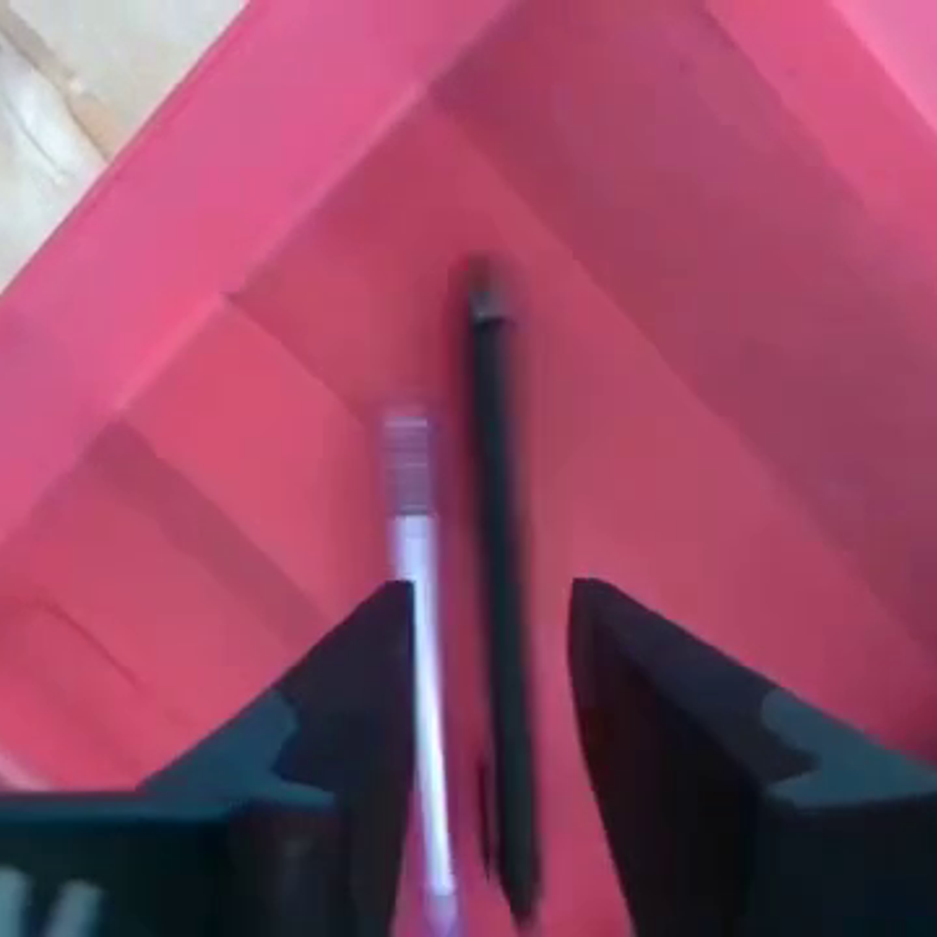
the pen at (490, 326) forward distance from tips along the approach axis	0.066 m.
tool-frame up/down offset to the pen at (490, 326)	Up by 0.024 m.
